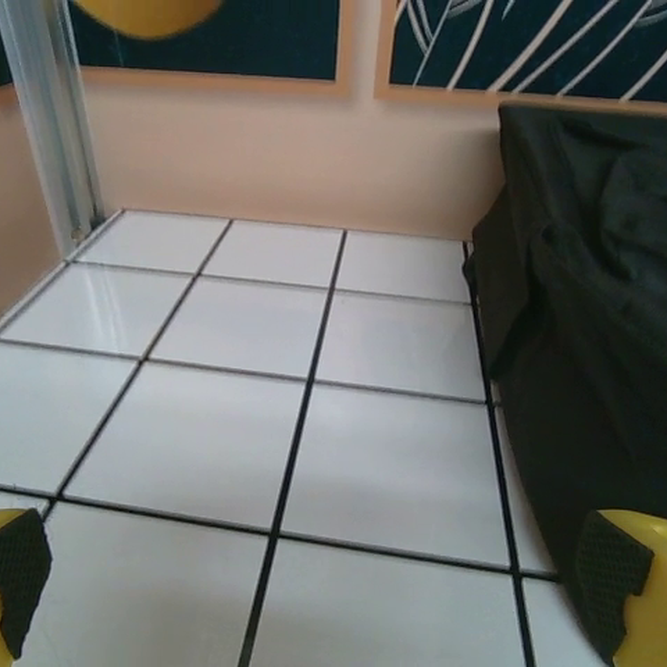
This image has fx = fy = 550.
[INFO] forward fingertip travel left to the student bag at (641, 346): 8.7 cm
[INFO] lateral move to align with the student bag at (641, 346): right 10.6 cm
